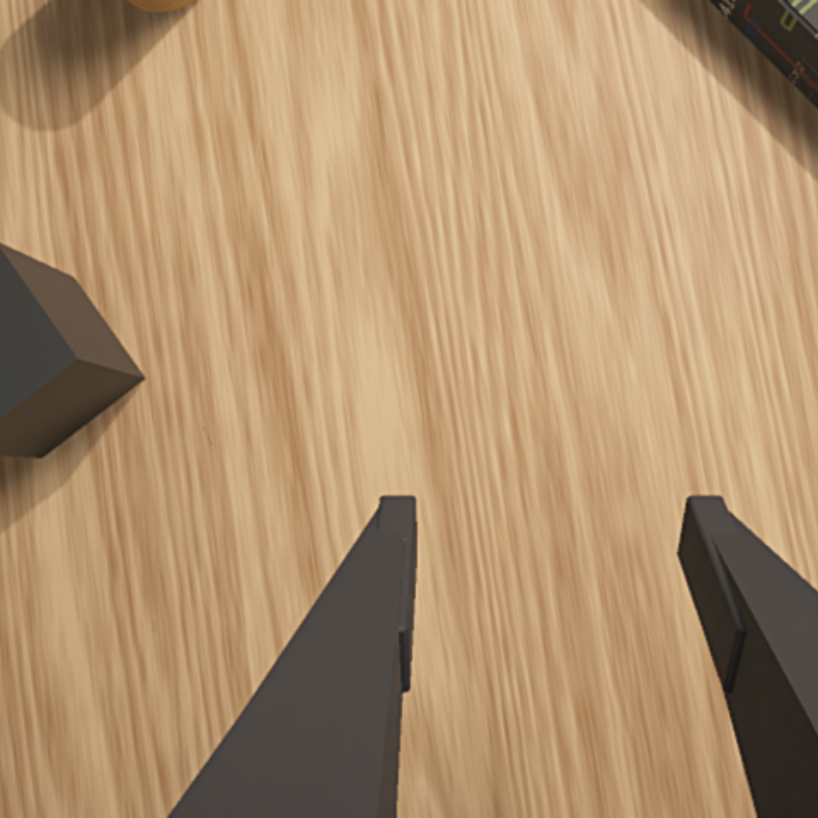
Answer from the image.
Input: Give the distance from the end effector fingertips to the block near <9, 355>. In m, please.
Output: 0.157
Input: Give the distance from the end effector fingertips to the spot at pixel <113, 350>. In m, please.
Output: 0.164
